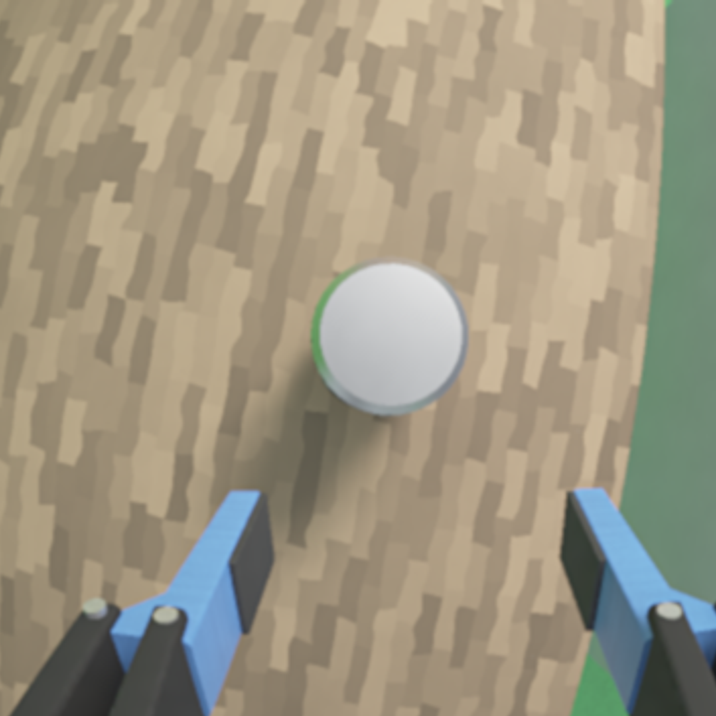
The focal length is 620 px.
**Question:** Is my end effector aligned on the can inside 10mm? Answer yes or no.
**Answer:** No.

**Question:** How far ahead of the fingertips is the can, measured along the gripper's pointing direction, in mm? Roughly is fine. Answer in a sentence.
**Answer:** The can is 106mm ahead.

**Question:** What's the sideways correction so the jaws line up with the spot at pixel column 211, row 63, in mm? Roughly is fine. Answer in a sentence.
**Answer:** It's 136mm left.

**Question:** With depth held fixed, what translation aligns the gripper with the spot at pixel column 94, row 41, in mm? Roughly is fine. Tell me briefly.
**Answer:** Roughly 227mm left and 204mm up.

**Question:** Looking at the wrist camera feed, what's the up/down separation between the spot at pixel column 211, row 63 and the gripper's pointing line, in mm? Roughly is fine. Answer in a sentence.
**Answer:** Move 176mm up.

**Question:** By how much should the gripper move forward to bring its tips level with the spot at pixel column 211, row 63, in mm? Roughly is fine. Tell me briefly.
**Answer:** 271mm or so.

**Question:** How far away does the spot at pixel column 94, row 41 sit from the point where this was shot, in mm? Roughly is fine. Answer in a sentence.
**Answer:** It's 355mm away.

